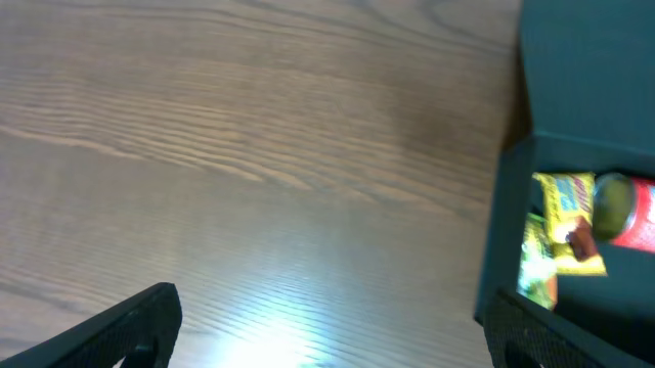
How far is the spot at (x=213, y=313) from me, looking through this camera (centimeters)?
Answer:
37.8
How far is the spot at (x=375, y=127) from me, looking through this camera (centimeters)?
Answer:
39.3
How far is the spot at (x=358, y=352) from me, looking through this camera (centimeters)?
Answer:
35.5
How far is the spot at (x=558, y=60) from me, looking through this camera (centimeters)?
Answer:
34.9
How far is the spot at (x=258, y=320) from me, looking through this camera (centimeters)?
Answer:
37.2
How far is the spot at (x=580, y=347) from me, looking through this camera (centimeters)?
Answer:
6.1
